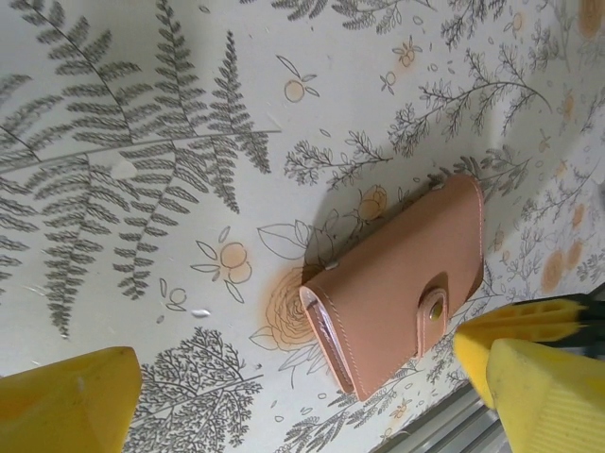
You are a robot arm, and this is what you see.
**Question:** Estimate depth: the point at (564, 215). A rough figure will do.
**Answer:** 0.31 m

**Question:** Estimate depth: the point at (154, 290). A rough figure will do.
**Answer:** 0.13 m

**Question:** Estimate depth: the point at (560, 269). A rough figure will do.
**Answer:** 0.32 m

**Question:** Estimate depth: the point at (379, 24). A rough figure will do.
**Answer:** 0.16 m

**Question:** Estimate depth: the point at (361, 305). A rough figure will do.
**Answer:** 0.15 m

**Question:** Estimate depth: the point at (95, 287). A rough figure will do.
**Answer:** 0.12 m

